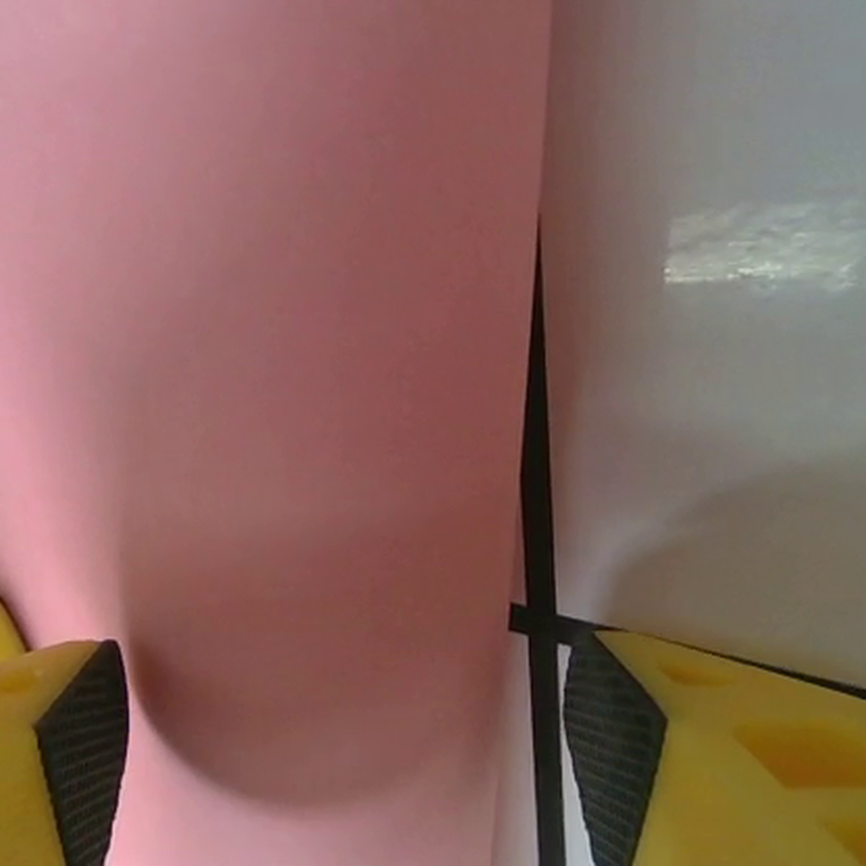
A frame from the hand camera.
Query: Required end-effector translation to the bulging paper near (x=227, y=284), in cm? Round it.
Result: 1 cm left, 4 cm up, 2 cm forward.
